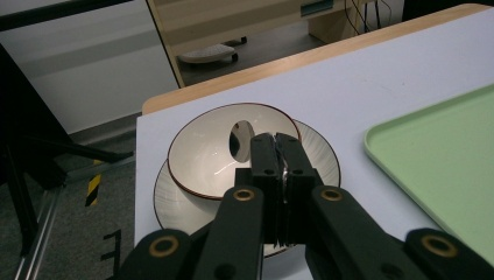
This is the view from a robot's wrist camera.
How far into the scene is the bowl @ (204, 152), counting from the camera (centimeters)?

It's 24.6 centimeters away.

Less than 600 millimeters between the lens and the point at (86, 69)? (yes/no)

No.

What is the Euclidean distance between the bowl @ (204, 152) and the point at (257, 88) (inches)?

Just about 7.9 inches.

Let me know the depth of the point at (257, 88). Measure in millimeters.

It's roughly 413 millimeters from the lens.

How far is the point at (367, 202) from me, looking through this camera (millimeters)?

Its depth is about 234 millimeters.

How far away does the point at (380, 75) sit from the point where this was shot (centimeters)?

39.0 centimeters from the camera.

